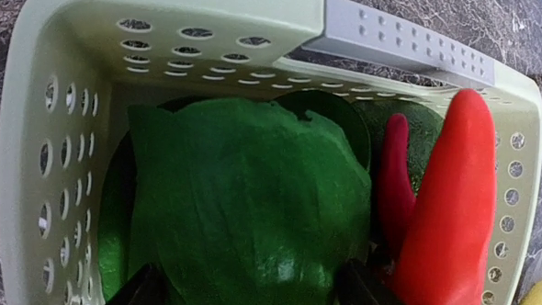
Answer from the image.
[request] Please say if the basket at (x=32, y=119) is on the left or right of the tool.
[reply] For the basket at (x=32, y=119), it's left.
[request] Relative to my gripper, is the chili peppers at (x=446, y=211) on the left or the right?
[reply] Hmm, right.
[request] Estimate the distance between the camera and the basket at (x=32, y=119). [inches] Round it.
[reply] It's roughly 2 inches from the lens.
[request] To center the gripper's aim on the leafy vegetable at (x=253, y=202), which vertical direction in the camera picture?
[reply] Head up to aim at the leafy vegetable at (x=253, y=202).
